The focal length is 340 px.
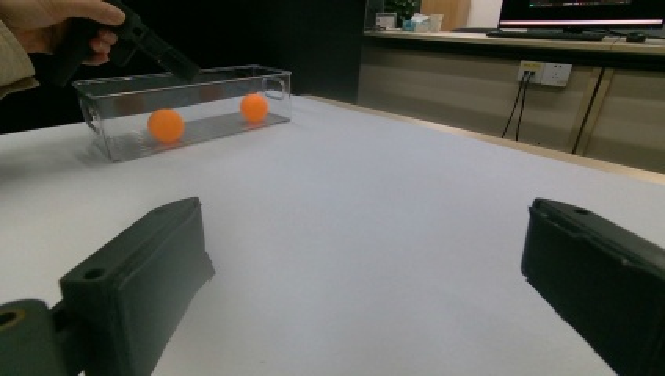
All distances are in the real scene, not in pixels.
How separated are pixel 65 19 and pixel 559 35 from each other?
1604 millimetres

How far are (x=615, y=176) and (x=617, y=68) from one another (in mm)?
1145

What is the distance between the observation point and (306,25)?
3.373 ft

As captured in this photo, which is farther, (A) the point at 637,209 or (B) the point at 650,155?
(B) the point at 650,155

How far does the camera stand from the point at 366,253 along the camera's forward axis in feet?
0.78

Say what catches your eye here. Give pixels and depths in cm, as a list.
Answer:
- bin (204, 102): 41.3 cm

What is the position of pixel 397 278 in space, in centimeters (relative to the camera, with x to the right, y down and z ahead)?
(4.1, 5.7, 21.5)

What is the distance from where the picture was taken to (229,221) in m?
0.27

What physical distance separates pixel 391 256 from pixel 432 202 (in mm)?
89

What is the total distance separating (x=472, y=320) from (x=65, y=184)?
0.37m

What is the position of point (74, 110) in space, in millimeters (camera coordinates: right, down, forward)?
(-539, -162, 708)

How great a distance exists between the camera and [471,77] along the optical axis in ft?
4.94

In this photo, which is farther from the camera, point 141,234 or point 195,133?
point 195,133

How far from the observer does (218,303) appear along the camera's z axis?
0.638ft

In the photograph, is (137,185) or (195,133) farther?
(195,133)

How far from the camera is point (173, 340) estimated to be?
0.564ft

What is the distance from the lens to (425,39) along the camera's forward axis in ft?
5.12

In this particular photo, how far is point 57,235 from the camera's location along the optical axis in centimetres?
25.3
